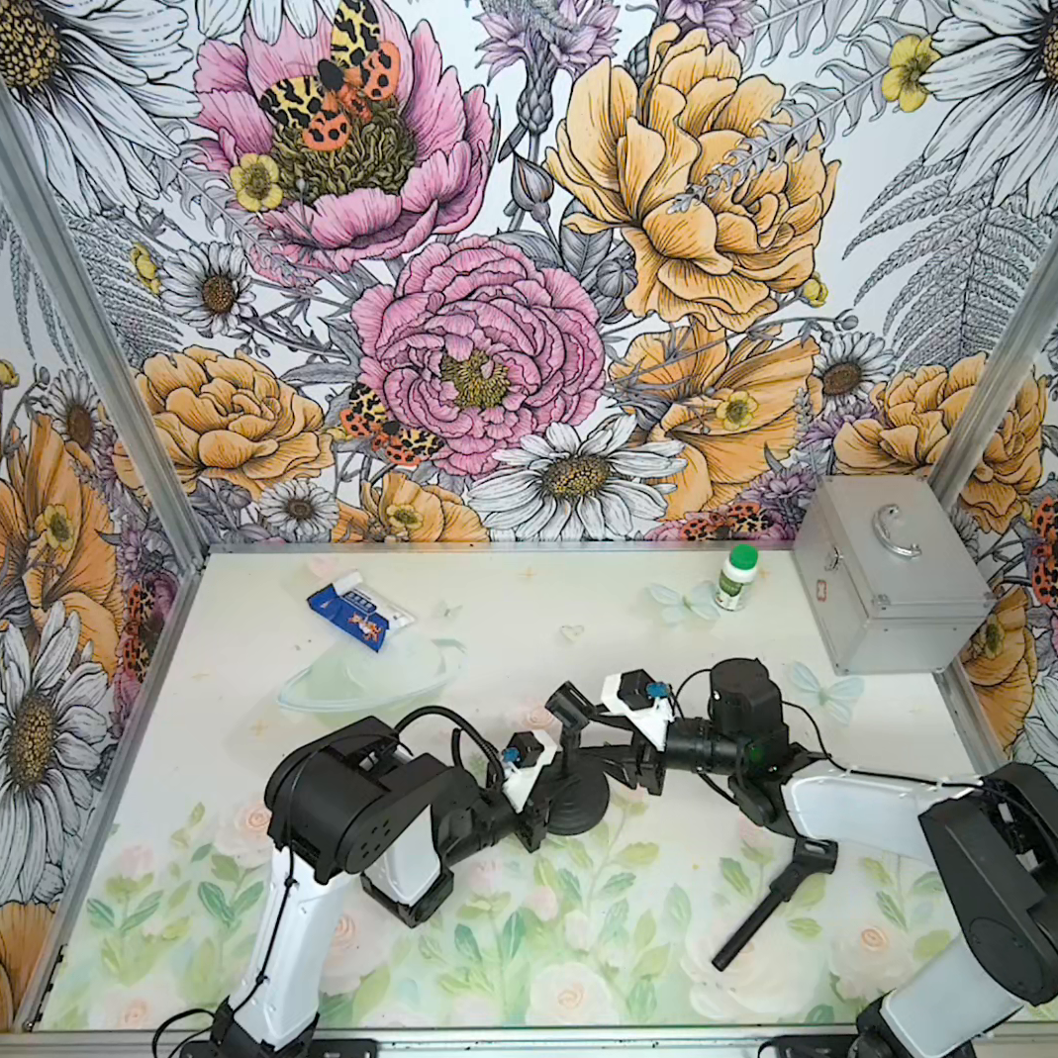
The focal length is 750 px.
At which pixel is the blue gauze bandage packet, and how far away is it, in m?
(371, 620), 1.097 m
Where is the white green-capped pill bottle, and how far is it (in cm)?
(739, 568), 109.6 cm
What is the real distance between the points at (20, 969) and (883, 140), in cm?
133.0
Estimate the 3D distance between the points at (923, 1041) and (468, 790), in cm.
45.5
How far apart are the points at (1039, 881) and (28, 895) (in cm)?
98.7
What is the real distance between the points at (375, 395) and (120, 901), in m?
0.72
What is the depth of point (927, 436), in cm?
111.8
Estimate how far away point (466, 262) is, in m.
0.92
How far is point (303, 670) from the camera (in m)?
1.08
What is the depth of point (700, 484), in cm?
118.1
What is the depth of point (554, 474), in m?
1.16
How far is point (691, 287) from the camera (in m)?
0.94
